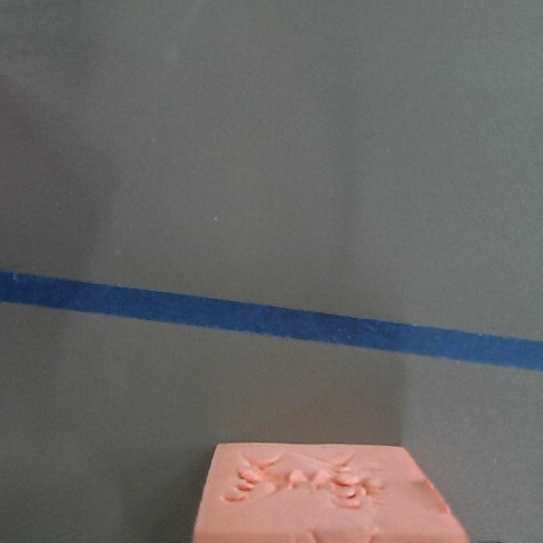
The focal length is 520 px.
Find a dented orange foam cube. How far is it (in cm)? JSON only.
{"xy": [270, 492], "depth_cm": 13.5}
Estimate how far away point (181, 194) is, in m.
0.17
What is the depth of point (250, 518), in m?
0.12
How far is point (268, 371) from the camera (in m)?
0.17
